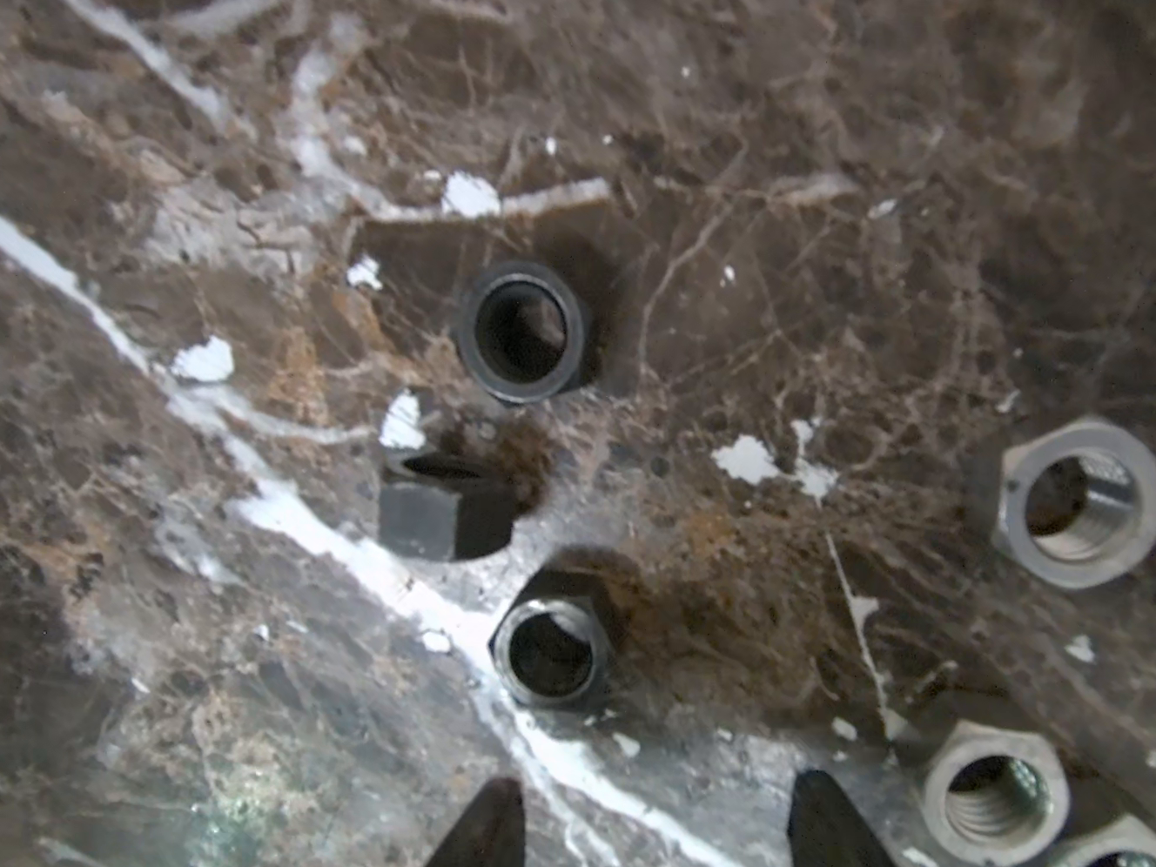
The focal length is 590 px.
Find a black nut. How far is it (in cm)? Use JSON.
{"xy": [447, 500], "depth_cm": 8.8}
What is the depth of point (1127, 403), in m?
0.097
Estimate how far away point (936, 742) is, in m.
0.100
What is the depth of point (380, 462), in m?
0.110
